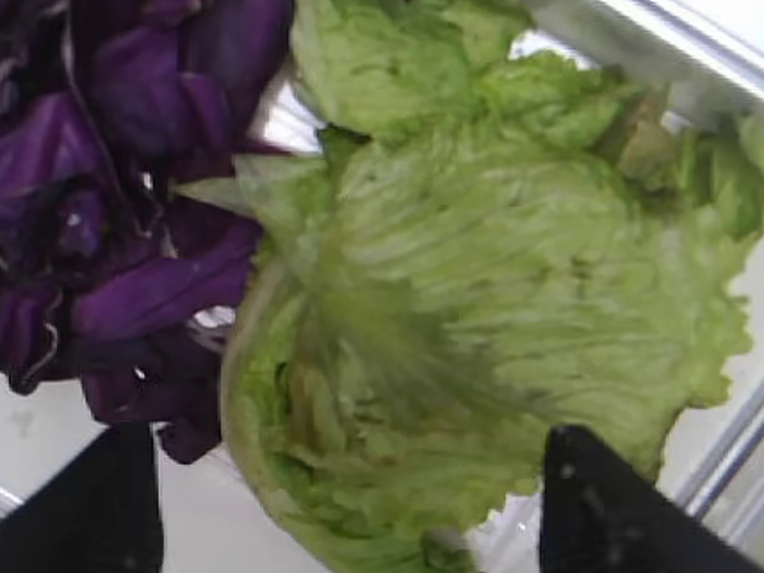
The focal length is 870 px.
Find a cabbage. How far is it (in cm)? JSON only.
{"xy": [27, 120], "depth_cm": 17.3}
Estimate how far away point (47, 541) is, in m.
0.086
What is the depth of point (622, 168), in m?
0.162
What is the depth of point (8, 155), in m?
0.174
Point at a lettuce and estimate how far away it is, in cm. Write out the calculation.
Pixel: (490, 315)
Edges: (185, 185), (706, 407)
Span in pixels = √((706 - 185)² + (407 - 185)²) = 566 px
Actual span ≈ 10.9 cm
Depth = focal length · actual span / span in pixels = 870 · 10.9 / 566 = 16.8 cm
